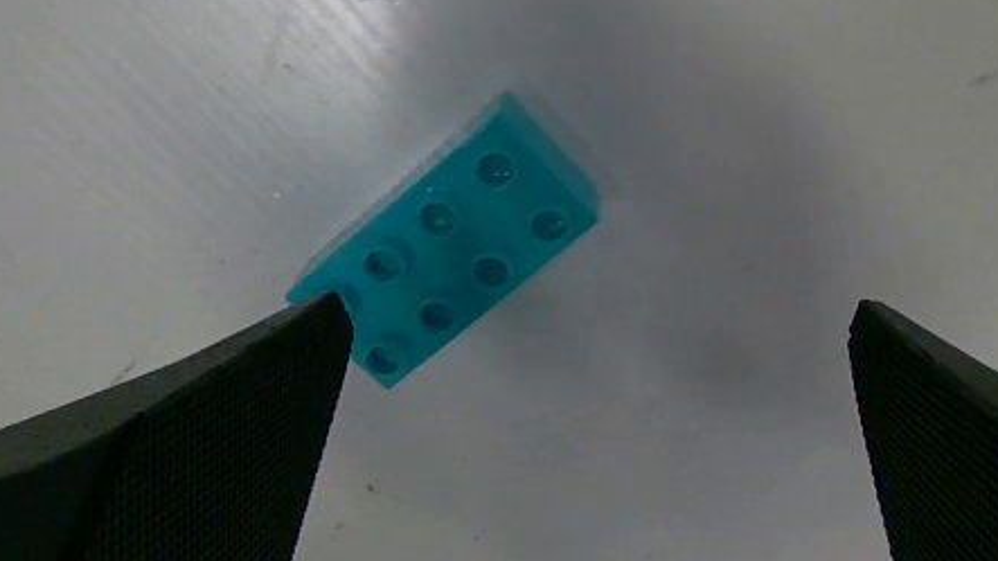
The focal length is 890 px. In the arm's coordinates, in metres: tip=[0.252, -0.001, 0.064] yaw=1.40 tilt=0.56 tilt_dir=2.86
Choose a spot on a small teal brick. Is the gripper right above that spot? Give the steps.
Small teal brick: pixel (501, 201)
Spot straight below the gripper: (589, 225)
Offset right in the image: about -0.018 m
Offset up in the image: about 0.006 m
Image right, in the arm's axes = (cos(yaw), sin(yaw)) = (cos(1.40), sin(1.40)) = (0.170, 0.985)
Image up, in the arm's axes = (-sin(yaw), cos(yaw)) = (-0.985, 0.170)
Move = offset right * image right + offset up * image up = -0.018 * (0.170, 0.985) + 0.006 * (-0.985, 0.170) = (-0.009, -0.017) m
New position = tip + move = (0.252, -0.001) + (-0.009, -0.017) = (0.243, -0.018) m
Distance to move = sqrt((-0.009)^2 + (-0.017)^2) = 0.019 m
Lined up (within 0.02 m)? 0.019 < 0.02, so yes
